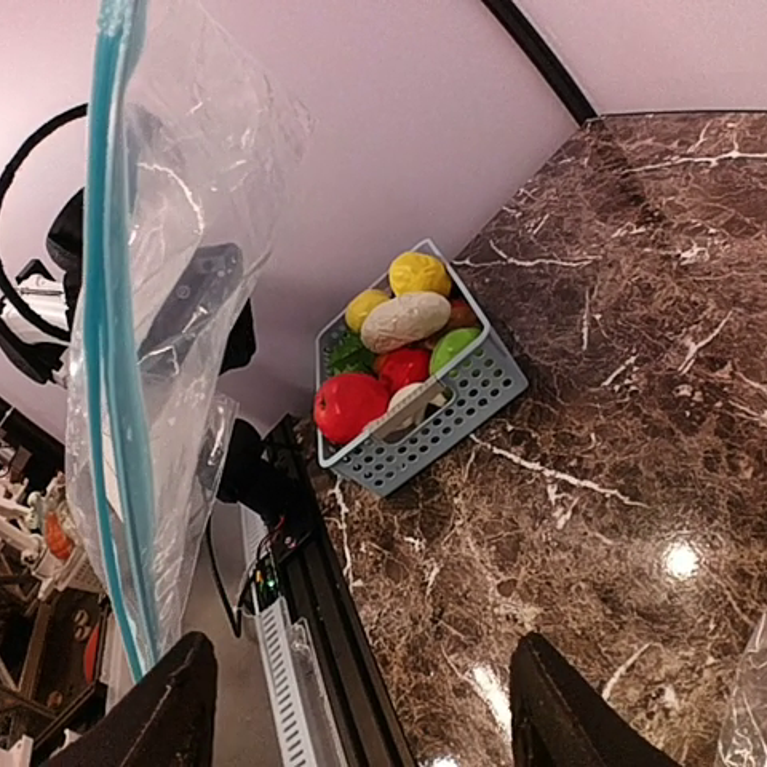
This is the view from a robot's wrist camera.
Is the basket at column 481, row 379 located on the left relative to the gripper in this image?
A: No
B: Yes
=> A
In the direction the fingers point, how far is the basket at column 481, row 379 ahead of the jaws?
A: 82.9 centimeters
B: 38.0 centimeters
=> B
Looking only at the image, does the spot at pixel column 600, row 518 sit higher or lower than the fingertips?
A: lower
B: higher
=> B
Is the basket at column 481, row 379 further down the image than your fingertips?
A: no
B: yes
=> A
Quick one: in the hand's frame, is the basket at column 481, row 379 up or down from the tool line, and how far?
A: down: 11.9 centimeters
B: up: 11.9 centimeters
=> A
